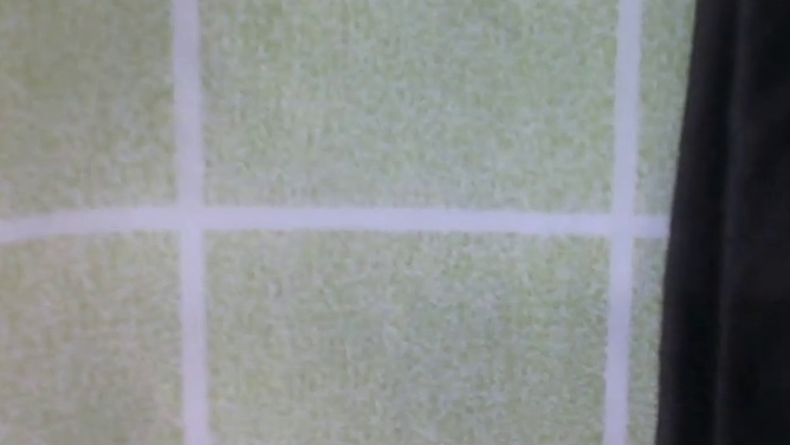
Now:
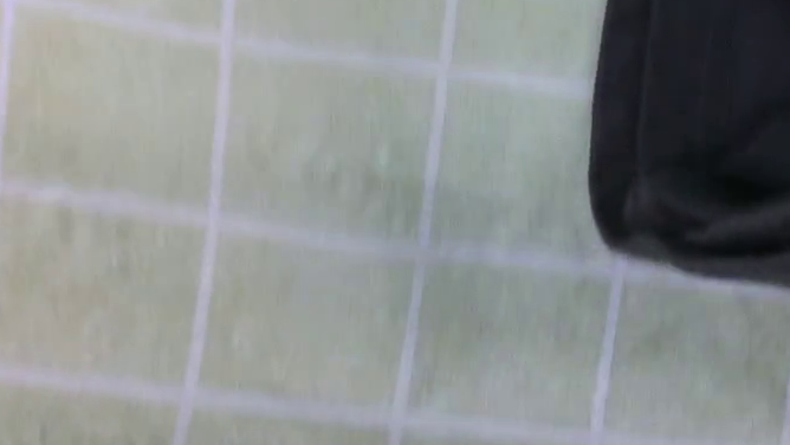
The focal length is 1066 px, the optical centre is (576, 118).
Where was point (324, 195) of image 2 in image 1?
out of view
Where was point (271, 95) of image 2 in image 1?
out of view
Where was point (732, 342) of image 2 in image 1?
out of view
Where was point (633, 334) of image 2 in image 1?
out of view
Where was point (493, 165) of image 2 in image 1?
out of view
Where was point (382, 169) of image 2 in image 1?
out of view
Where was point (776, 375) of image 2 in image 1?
out of view
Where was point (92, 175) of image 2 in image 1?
out of view
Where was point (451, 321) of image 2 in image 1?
out of view
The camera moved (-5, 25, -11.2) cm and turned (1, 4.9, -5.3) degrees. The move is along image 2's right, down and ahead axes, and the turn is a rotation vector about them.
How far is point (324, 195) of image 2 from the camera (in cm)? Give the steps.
In image 1: out of view, so can't triangulate
Depth: about 24.6 cm
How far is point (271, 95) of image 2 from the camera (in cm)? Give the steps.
In image 1: out of view, so can't triangulate
Depth: about 24.1 cm
